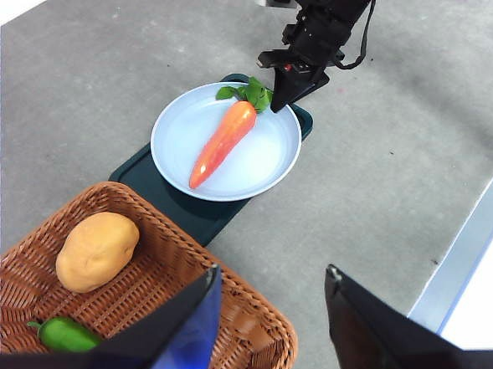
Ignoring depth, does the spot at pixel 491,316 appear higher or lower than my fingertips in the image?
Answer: lower
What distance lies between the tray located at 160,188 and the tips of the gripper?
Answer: 15.8 in
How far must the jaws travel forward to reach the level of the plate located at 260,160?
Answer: 15.6 in
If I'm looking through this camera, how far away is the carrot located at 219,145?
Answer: 19.7 in
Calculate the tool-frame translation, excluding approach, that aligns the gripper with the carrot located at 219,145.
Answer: left: 2.8 in, down: 1.3 in
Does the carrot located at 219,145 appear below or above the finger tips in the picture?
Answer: above
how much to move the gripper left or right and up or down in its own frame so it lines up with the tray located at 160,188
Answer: left: 5.9 in, down: 3.5 in
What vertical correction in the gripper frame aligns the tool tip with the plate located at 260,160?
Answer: down: 2.3 in
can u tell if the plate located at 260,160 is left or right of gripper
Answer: left
